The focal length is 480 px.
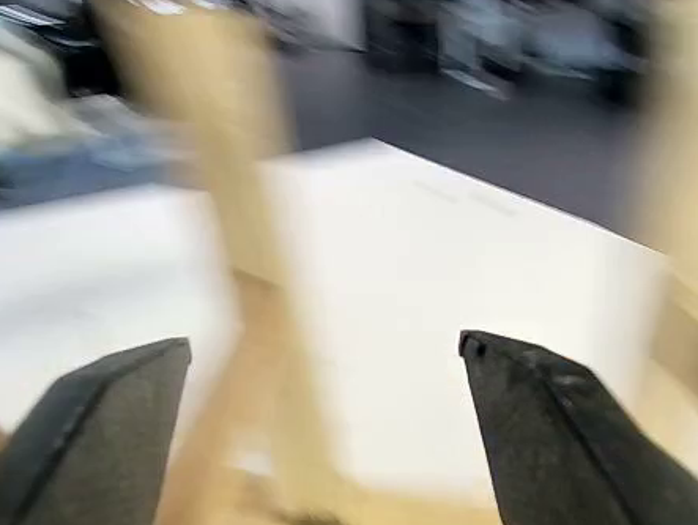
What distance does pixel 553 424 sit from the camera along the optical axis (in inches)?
2.54

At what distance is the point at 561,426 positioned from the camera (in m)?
0.063

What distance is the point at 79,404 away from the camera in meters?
0.064

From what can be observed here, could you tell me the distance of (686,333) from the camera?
0.504 feet

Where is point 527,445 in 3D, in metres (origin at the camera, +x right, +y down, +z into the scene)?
(0.027, 0.028, 0.072)

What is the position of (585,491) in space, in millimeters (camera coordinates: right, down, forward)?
(29, 28, 57)

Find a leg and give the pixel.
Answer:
(204, 112)

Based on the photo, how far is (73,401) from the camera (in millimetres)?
65

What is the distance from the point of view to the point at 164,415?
0.286ft

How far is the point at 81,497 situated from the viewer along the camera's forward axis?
0.060 metres

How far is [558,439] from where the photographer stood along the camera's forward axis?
6.4 cm
